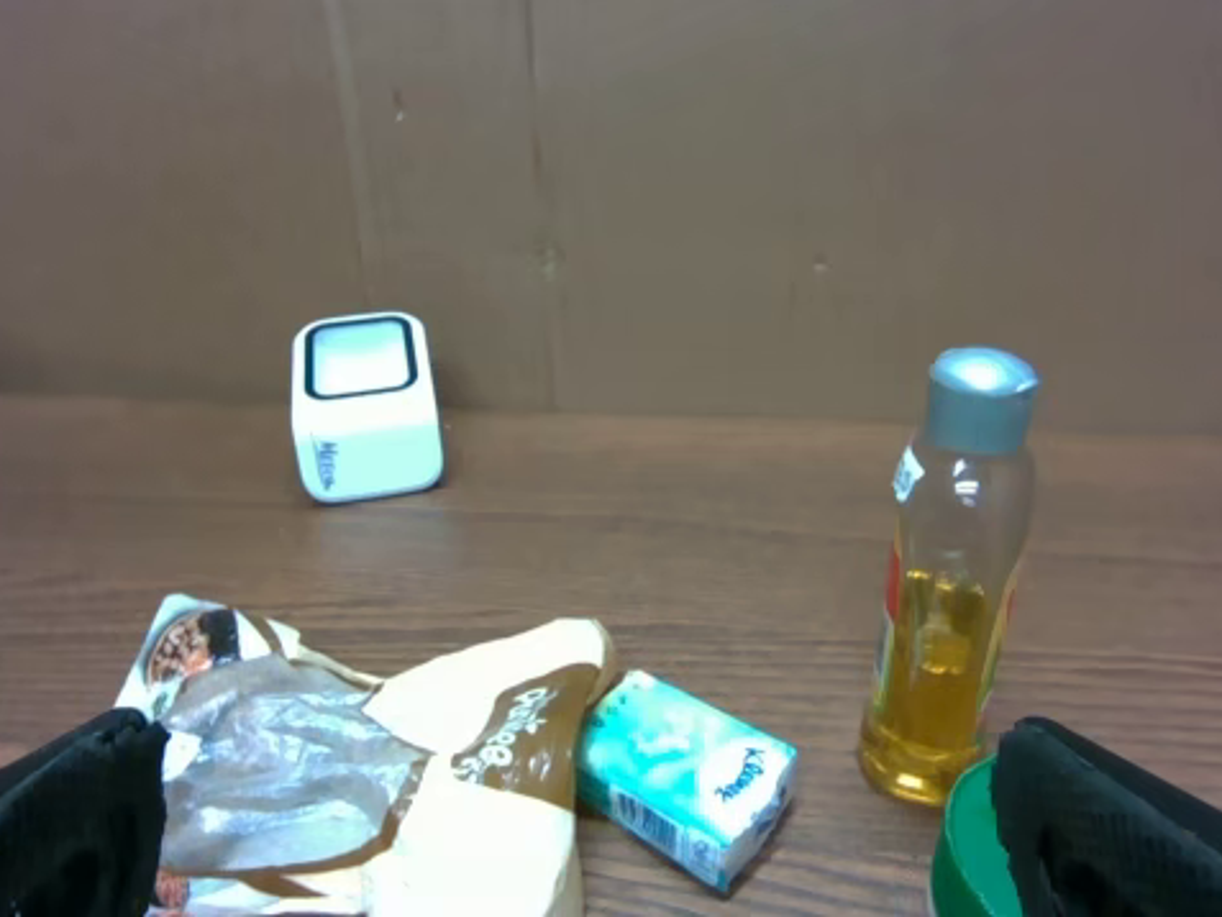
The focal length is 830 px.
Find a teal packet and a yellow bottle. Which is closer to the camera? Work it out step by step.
Teal packet: at (685, 772), depth ~ 29.4 cm
Yellow bottle: at (961, 485), depth ~ 26.0 cm
Comparison: 26.0 < 29.4
Closer: yellow bottle
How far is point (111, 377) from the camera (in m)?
0.741
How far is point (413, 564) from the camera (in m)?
0.467
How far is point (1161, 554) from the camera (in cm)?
44.3
